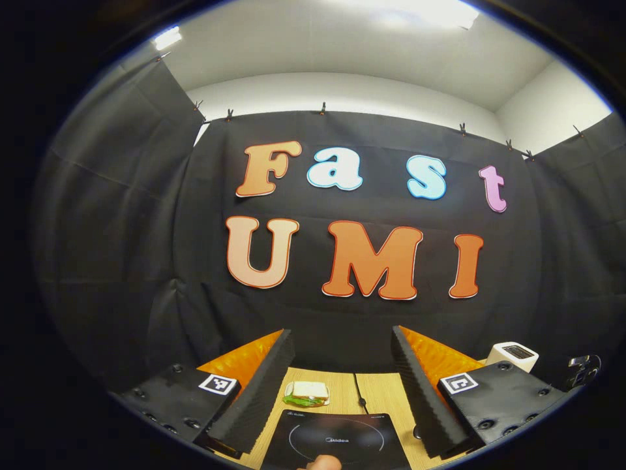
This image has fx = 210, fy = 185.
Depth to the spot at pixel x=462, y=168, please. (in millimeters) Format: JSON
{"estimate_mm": 734}
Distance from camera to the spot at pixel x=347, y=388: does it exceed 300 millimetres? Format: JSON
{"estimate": true}
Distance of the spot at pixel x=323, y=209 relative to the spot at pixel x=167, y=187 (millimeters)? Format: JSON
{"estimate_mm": 691}
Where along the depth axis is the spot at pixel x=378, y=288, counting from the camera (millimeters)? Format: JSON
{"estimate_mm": 701}
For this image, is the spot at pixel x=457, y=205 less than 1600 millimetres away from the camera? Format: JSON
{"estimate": true}
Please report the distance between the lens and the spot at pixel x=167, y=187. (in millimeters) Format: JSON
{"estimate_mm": 726}
